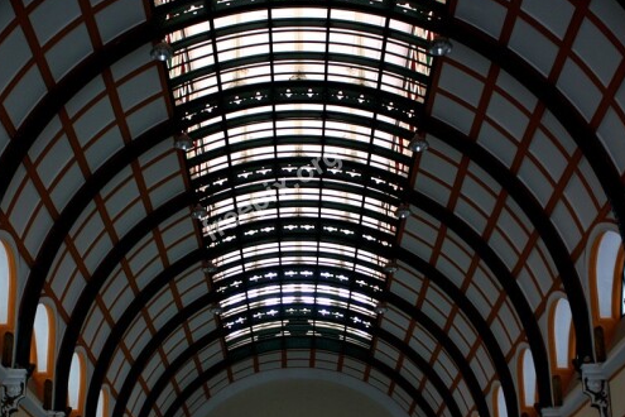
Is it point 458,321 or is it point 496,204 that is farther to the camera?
point 458,321

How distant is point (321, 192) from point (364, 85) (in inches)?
386

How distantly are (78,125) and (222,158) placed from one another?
10121 mm

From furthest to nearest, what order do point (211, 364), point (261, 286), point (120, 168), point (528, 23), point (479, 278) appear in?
point (211, 364)
point (261, 286)
point (479, 278)
point (120, 168)
point (528, 23)

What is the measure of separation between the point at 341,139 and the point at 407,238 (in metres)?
7.18

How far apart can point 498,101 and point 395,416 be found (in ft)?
127

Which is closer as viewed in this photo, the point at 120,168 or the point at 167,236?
the point at 120,168

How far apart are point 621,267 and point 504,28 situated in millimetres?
8456

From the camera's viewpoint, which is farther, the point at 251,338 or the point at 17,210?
the point at 251,338

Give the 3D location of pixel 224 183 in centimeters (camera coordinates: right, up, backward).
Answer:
(-361, 100, -4176)

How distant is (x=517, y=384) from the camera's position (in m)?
43.2

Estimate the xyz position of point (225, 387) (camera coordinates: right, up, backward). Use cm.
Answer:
(-577, -1183, -6732)

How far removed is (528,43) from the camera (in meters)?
28.9

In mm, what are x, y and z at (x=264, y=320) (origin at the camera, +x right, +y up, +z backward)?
(-2813, -6554, -59749)

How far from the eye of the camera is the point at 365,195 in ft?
138

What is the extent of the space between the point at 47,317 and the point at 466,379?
69.6 feet

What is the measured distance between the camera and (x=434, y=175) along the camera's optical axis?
129 ft

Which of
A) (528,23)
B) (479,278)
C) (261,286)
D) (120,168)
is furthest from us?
(261,286)

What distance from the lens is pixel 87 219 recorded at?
3678cm

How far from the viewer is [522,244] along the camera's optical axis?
3767 cm

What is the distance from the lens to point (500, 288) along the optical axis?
41763 millimetres

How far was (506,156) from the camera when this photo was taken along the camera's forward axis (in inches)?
1356

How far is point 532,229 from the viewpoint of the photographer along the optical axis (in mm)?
36466
